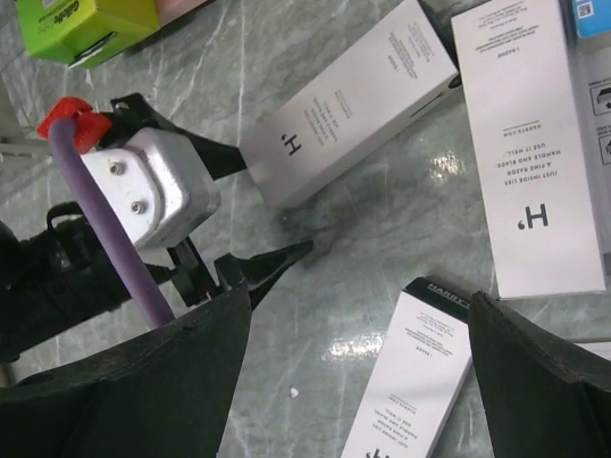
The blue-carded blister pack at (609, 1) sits 20.6 cm from the gripper's fingertips.
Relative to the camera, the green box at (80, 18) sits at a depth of 32.7 cm.
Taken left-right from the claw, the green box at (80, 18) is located 21.3 cm left.
